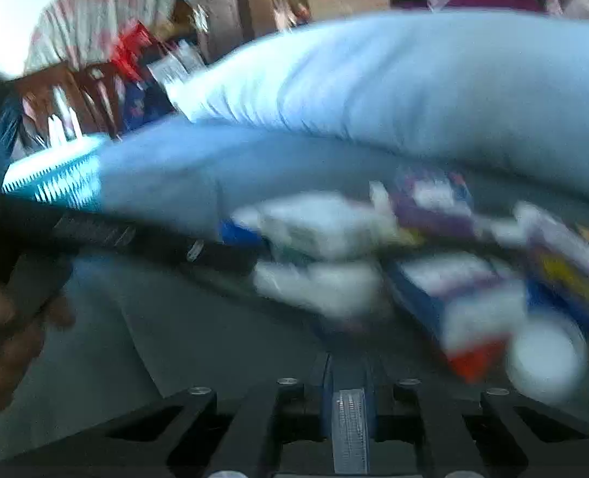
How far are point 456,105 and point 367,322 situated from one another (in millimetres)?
322

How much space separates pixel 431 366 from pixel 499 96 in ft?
1.092

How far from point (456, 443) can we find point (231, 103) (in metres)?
0.863

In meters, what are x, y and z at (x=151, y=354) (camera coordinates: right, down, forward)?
(-0.104, 0.080, 0.267)

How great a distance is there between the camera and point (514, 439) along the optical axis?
59mm

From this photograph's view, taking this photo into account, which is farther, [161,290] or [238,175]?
[238,175]

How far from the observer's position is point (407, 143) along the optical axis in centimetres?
52.5

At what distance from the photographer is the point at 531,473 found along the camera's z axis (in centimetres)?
4.8

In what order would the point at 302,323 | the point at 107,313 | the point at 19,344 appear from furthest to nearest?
the point at 107,313
the point at 302,323
the point at 19,344

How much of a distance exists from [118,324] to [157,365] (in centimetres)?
7.2

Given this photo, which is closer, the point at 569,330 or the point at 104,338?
the point at 569,330

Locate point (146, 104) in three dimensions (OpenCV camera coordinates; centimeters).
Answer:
(-79.5, -70.8, 195.8)

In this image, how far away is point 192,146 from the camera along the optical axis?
0.842 m

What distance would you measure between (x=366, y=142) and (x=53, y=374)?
0.512 meters

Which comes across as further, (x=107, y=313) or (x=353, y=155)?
(x=353, y=155)

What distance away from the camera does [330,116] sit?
24.70 inches

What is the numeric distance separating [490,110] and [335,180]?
20.8 cm

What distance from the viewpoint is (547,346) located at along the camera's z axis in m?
0.182

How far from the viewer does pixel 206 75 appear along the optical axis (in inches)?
44.21

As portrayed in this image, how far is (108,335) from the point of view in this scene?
29.4 centimetres

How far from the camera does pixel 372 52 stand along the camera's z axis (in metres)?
0.575

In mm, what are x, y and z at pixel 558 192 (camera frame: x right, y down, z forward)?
(277, -54, 360)

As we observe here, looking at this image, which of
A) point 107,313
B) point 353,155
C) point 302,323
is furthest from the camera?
point 353,155
